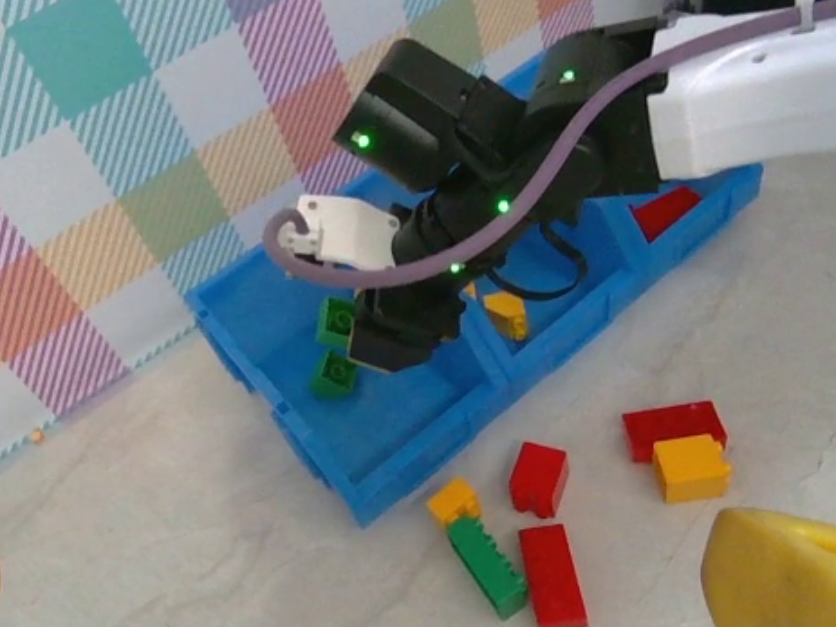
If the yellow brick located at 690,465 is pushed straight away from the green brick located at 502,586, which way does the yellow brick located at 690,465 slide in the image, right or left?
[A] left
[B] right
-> [B]
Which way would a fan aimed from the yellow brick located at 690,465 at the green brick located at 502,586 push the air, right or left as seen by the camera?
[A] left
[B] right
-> [A]
